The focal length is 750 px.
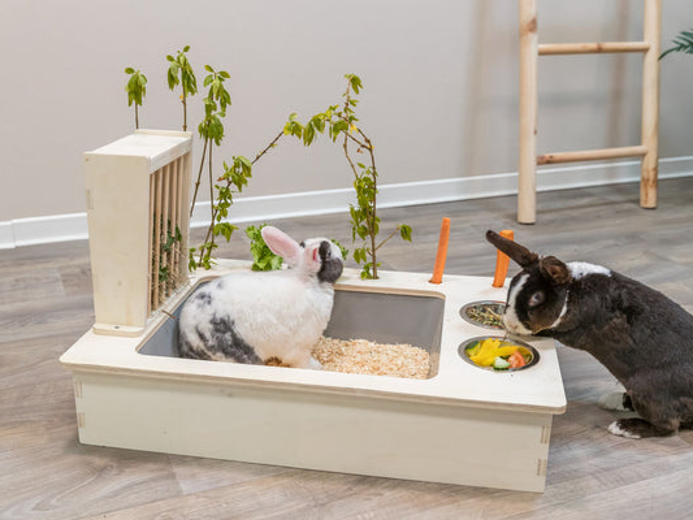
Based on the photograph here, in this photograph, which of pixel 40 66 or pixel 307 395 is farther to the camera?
pixel 40 66

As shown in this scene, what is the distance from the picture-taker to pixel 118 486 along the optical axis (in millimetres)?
1240

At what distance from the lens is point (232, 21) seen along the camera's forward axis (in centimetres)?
252

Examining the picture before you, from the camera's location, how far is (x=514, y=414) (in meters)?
1.18

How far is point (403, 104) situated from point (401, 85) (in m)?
0.07

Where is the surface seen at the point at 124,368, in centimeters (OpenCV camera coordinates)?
(-37, 18, 123)

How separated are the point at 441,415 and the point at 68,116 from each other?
1741mm

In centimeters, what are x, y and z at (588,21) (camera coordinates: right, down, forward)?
(97, -96, 304)

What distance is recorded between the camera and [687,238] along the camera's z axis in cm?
257

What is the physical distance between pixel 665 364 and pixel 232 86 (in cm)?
175

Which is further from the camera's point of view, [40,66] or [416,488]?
[40,66]

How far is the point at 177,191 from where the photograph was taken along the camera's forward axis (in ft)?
4.89

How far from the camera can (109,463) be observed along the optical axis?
4.26ft

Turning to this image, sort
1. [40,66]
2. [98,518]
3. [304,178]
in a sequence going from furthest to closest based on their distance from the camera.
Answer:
[304,178] > [40,66] > [98,518]

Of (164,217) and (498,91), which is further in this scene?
(498,91)

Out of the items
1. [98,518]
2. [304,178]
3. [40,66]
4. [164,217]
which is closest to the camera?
[98,518]

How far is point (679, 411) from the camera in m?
1.37

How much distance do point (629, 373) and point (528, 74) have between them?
1.54 meters

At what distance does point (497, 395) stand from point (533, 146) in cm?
170

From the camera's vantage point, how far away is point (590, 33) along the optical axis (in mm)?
3063

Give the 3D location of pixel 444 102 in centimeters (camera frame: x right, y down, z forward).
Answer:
(38, -61, 291)

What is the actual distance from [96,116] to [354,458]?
5.36 ft

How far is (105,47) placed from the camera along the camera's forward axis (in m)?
2.38
